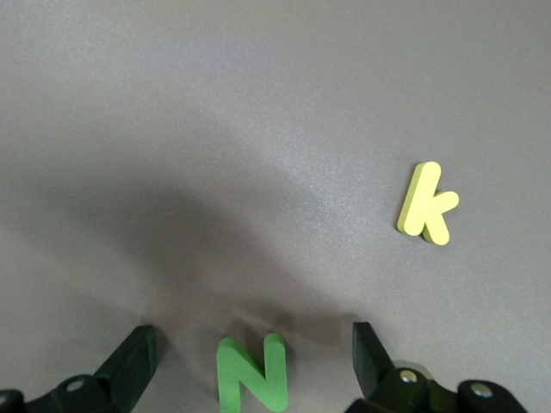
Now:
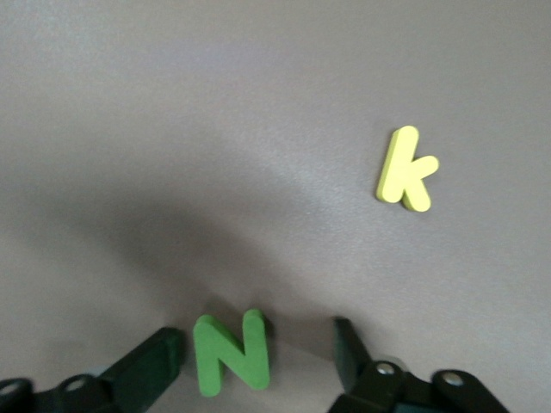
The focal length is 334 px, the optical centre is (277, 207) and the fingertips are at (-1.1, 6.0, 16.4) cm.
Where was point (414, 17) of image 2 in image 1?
[441, 53]
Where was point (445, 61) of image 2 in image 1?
[469, 97]
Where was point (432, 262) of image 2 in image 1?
[448, 292]
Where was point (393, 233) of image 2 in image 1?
[411, 263]
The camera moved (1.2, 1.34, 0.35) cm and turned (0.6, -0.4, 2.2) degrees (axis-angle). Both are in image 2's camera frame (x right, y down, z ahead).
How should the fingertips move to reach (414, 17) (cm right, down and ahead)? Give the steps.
In image 1: (441, 53)
Lens distortion: small
With the camera's turn undone = (441, 53) rotated by (-0.6, 0.4, -2.2) degrees = (437, 51)
Disparity in y = 51 − 17 = 34 px
Pixels from centre = 51 − 207 = -156 px
Depth = (focal length × move down − pixels from centre × move ahead) / disparity = (334 × 1.34 − (-156) × 0.35) / 34 = (447.56 − (-54.6)) / 34 = 502.16 / 34 = 14.8 cm
Right of the camera ≈ 6.2 cm
Down from the camera ≈ -8.5 cm
From the fingertips = (right, down, depth) − fingertips = (6.2, -8.5, 14.8) − (-1.1, 6.0, 16.4) = (7.3, -14.5, -1.6) cm
Between the fingers? no
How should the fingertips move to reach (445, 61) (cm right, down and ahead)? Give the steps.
In image 1: (469, 97)
Lens distortion: small
With the camera's turn undone = (469, 97) rotated by (-0.6, 0.4, -2.2) degrees = (467, 93)
Disparity in y = 93 − 61 = 32 px
Pixels from centre = 93 − 207 = -114 px
Depth = (focal length × move down − pixels from centre × move ahead) / disparity = (334 × 1.34 − (-114) × 0.35) / 32 = (447.56 − (-39.9)) / 32 = 487.46 / 32 = 15.2 cm
Right of the camera = (x − centre x) × depth / focal length = (445 − 277) × 15.2 / 334 = 7.6 cm
Down from the camera = (y − centre y) × depth / focal length = (61 − 207) × 15.2 / 334 = -6.6 cm
From the fingertips = (right, down, depth) − fingertips = (7.6, -6.6, 15.2) − (-1.1, 6.0, 16.4) = (8.7, -12.6, -1.2) cm
Between the fingers? no
